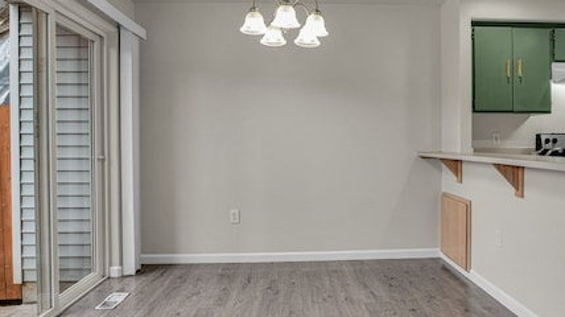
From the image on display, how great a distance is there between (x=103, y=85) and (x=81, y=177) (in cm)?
79

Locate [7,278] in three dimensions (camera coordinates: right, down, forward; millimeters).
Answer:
(-1646, 714, 2651)

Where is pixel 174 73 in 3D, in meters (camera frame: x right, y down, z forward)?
(-0.98, -0.79, 3.86)

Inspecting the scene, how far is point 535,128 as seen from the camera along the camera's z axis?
12.6 feet

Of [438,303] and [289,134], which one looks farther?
[289,134]

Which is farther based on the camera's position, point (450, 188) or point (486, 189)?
point (450, 188)

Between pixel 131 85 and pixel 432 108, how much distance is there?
2722mm

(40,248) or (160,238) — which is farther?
(160,238)

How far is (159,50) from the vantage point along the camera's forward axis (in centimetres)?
385

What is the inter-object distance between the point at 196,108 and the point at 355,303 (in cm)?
220

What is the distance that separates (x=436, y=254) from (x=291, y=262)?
1.40 metres

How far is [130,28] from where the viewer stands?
3439mm

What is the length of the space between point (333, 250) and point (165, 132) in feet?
6.25

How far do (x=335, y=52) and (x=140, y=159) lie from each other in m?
2.05

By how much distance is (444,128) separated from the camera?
3.78 metres

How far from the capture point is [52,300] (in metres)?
2.78

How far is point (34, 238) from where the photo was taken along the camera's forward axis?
2666mm

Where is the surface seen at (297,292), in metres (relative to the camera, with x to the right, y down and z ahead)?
(0.12, 1.00, 3.11)

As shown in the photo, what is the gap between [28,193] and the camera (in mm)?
2618

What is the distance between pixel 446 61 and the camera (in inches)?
145

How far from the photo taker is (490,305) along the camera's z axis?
274cm
